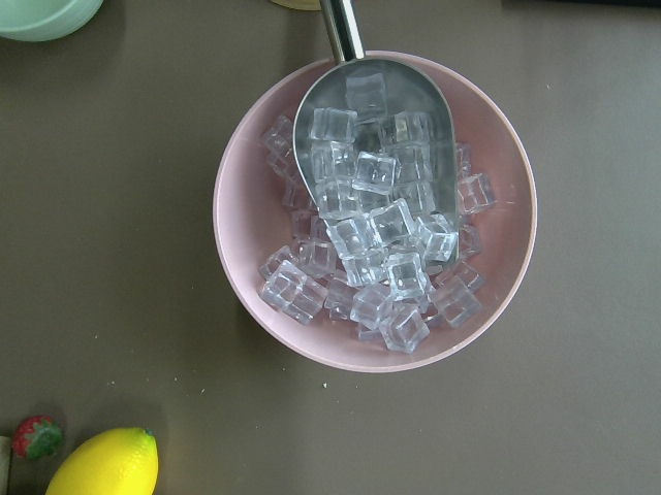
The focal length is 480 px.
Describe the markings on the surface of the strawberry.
It is dotted with small, pale, seed-like specks.

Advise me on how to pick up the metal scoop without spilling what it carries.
Grip it firmly by the handle and keep it level as you lift it slowly.

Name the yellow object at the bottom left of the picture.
It is a lemon, possibly an artificial one.

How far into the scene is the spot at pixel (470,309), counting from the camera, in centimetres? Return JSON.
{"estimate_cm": 30.9}

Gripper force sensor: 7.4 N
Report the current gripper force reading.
7.4 N

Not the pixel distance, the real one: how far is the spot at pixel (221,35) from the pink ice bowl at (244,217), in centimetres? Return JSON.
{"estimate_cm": 17.8}

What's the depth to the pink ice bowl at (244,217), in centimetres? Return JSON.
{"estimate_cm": 32.8}

